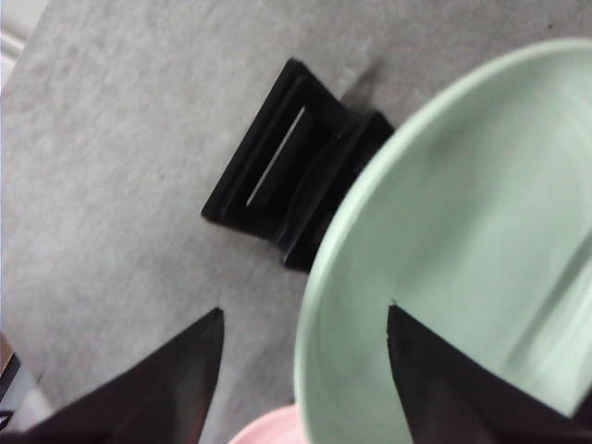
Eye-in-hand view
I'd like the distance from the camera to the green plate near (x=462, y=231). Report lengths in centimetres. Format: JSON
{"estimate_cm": 18.0}
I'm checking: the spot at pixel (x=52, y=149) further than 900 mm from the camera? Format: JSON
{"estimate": false}
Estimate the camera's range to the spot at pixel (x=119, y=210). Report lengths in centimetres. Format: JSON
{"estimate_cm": 42.1}
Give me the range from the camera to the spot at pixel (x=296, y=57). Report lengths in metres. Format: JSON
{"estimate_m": 0.353}
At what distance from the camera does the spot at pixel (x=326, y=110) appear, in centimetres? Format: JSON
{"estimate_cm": 27.5}
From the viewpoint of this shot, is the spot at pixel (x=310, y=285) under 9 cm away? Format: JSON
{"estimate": false}
